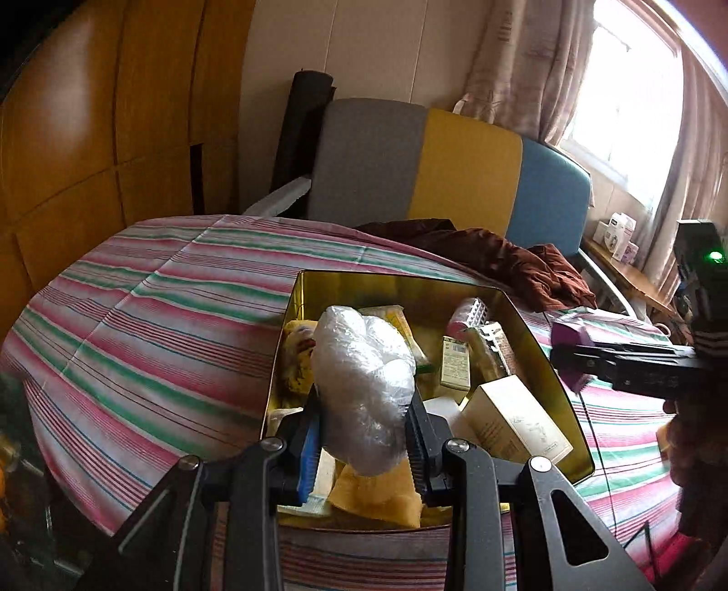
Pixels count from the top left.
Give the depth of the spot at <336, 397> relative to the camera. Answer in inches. About 3.8 inches.
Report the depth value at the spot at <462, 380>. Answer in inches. About 9.8 inches.
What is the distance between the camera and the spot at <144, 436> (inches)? About 7.2 inches.
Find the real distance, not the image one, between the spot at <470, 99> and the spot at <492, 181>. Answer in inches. About 16.9 inches.
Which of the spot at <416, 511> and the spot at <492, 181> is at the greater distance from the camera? The spot at <492, 181>.
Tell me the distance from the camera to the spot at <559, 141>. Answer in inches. About 32.2 inches.
